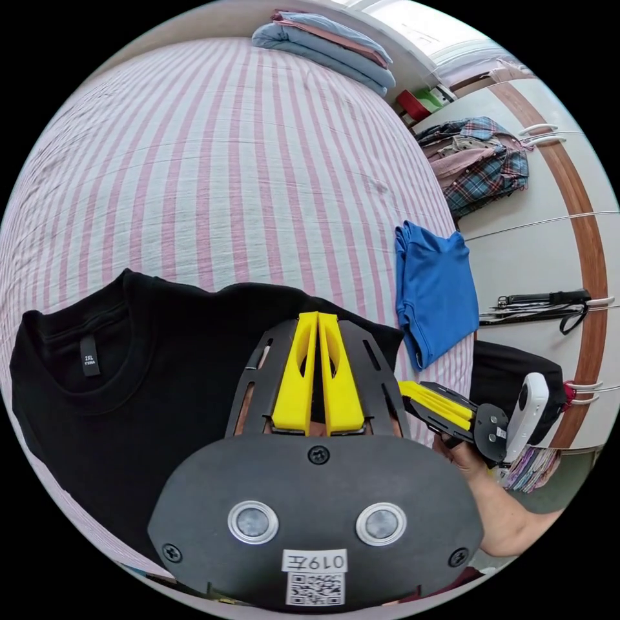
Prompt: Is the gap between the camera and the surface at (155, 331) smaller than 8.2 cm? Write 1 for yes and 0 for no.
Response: 0

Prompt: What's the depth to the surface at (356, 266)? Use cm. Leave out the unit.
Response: 22.4

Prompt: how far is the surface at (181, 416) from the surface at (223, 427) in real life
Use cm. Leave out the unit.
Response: 4.2

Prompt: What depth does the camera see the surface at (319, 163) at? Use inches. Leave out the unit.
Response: 8.1

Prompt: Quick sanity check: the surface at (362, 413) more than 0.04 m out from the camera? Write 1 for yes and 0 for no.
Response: 1

